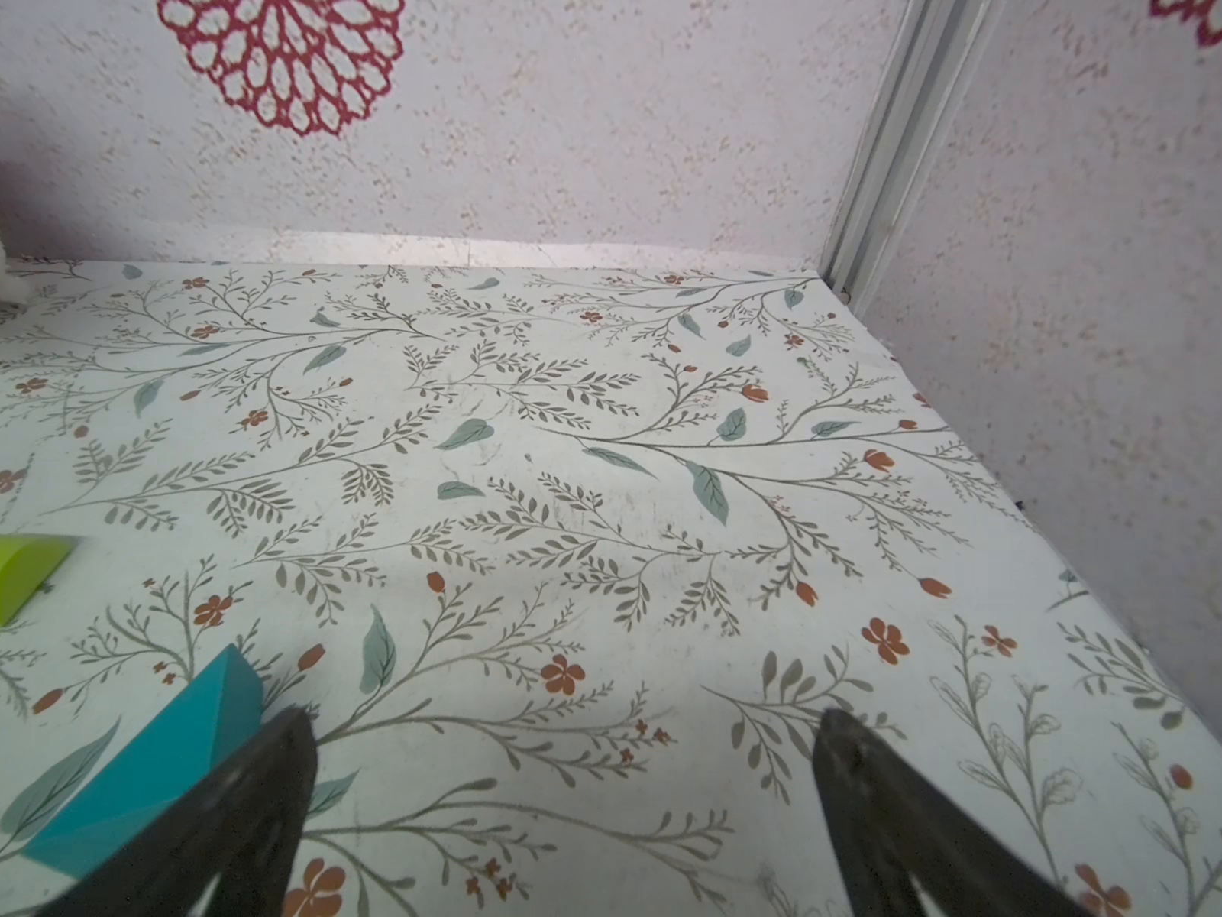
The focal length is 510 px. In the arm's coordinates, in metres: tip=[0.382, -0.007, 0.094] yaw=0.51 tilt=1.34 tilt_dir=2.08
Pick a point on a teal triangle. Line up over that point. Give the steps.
Teal triangle: at (157, 769)
Going straight down, the gripper lands at: (567, 874)
Error right in the picture ≈ -0.110 m
Error up in the picture ≈ 0.012 m
Picture right, in the arm's axes = (cos(yaw), sin(yaw)) = (cos(0.51), sin(0.51)) = (0.873, 0.488)
Picture up, in the arm's axes = (-sin(yaw), cos(yaw)) = (-0.488, 0.873)
Move = error right × picture right + error up × picture up = -0.110 × (0.873, 0.488) + 0.012 × (-0.488, 0.873) = (-0.102, -0.043) m
Target = tip + move = (0.382, -0.007) + (-0.102, -0.043) = (0.280, -0.050) m
Distance to move = √((-0.102)² + (-0.043)²) = 0.111 m
Already lined up (within 0.02 m)? 0.111 ≥ 0.02, so no
